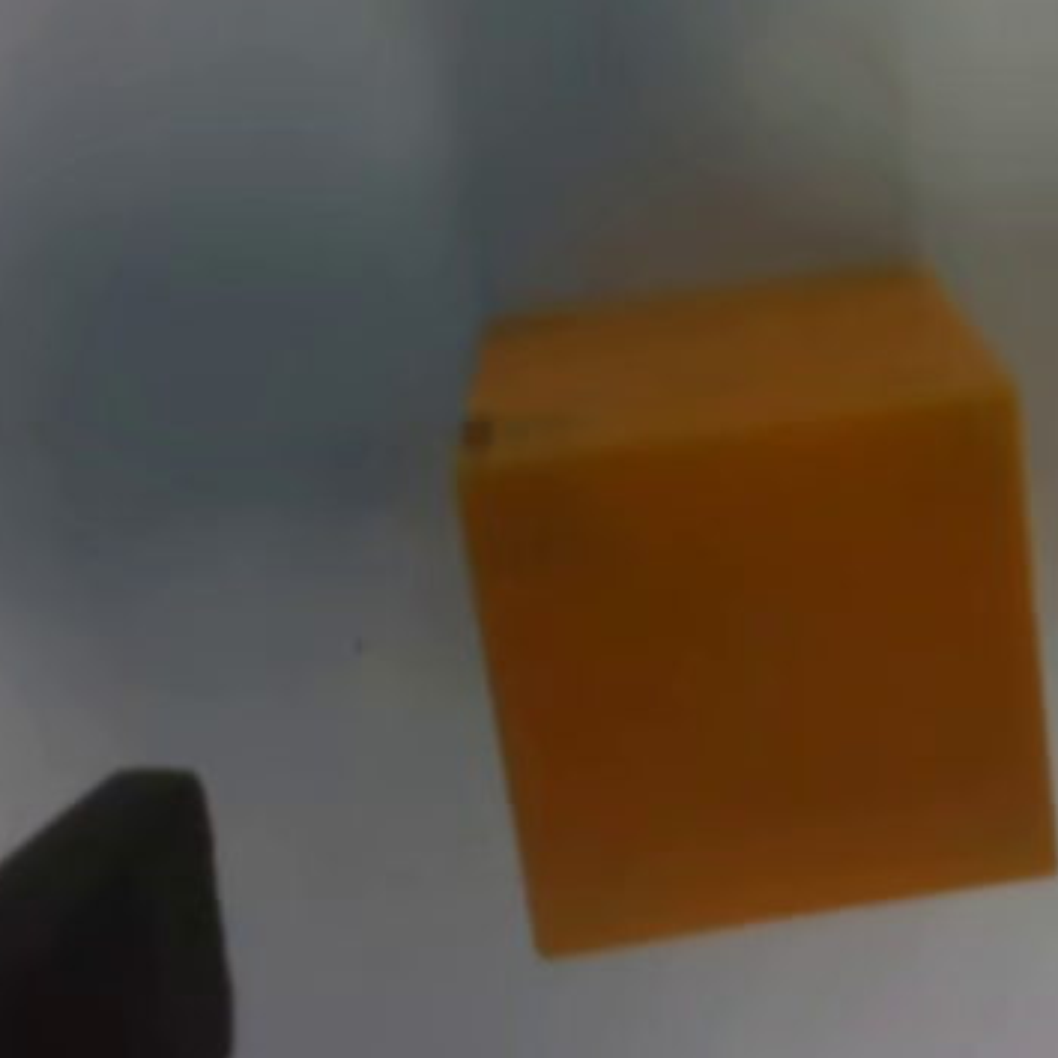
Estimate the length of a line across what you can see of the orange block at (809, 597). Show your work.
Physical size ≈ 4.1 cm
Edges: (484, 644), (1026, 567)
Apparent size = sqrt((1026 - 484)^2 + (644 - 567)^2) = 547 px
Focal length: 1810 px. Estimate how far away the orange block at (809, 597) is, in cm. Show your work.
Distance = focal length * physical size / apparent size = 1810 * 4.1 / 547 = 13.6 cm
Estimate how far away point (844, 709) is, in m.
0.138
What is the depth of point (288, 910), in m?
0.188
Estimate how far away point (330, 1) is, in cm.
16.6
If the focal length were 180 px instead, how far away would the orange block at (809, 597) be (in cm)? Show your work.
Distance = focal length * physical size / apparent size = 180 * 4.1 / 547 = 1.3 cm
